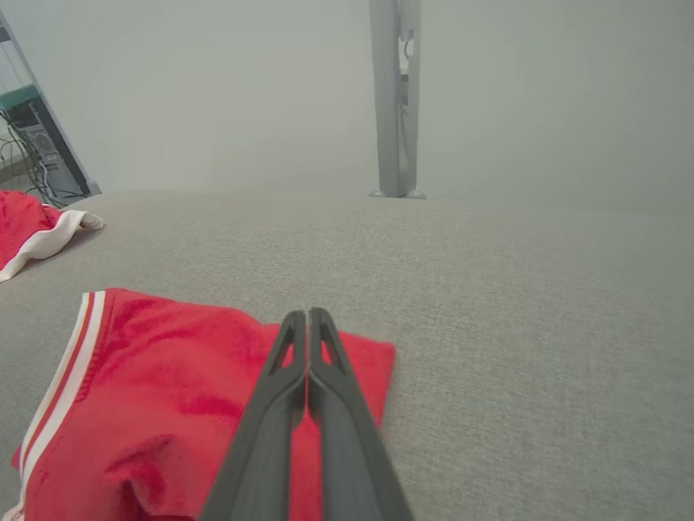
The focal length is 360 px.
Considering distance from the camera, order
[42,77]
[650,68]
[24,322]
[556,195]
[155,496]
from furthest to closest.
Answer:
1. [42,77]
2. [556,195]
3. [650,68]
4. [24,322]
5. [155,496]

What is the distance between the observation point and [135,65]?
2.498 feet

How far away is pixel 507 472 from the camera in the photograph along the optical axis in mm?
164

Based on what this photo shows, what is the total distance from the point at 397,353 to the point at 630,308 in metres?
0.15

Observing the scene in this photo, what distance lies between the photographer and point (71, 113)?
91.6 centimetres

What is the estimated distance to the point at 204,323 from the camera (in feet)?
0.72

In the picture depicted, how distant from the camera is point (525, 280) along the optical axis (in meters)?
0.27

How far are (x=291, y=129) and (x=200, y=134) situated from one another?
0.794ft

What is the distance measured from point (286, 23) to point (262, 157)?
254 mm

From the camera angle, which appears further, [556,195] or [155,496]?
[556,195]

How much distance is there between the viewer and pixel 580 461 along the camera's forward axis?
0.17 metres

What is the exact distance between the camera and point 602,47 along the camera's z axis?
0.50 m

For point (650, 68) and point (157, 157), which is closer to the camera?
point (650, 68)

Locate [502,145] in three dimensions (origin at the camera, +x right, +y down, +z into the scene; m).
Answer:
(0.245, -0.181, 0.614)

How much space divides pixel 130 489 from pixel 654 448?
0.751 ft

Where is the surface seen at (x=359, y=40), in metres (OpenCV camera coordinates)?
(0.018, -0.346, 0.593)

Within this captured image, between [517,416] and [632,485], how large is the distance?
0.05m

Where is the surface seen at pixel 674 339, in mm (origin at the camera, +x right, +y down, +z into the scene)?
(189, 46, 220)

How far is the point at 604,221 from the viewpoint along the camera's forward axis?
344 mm

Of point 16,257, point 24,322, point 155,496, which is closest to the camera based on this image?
point 155,496

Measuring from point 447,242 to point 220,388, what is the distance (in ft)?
0.74

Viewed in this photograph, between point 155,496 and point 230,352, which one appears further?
point 230,352

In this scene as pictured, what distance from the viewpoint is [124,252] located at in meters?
0.37
